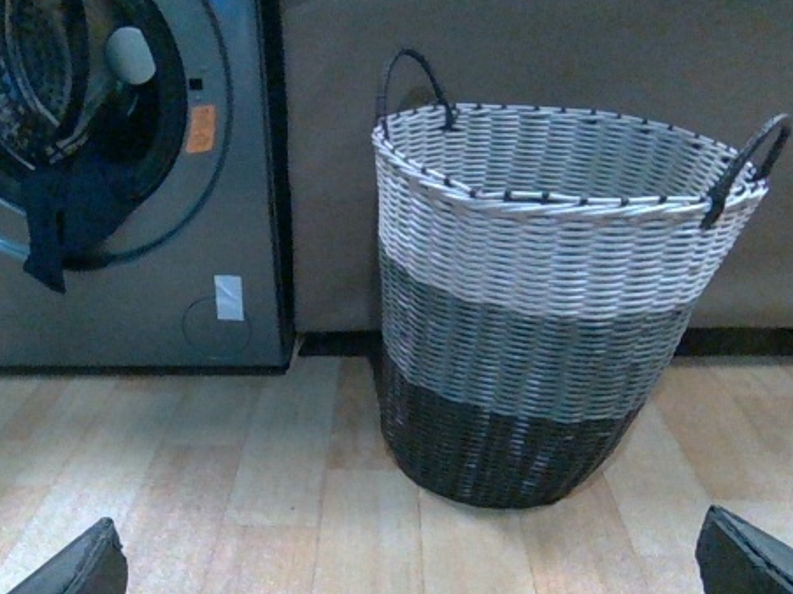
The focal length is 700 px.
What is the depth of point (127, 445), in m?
1.027
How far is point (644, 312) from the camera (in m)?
0.731
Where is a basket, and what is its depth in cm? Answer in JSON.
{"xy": [553, 239], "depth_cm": 68.6}
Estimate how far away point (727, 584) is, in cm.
9.4
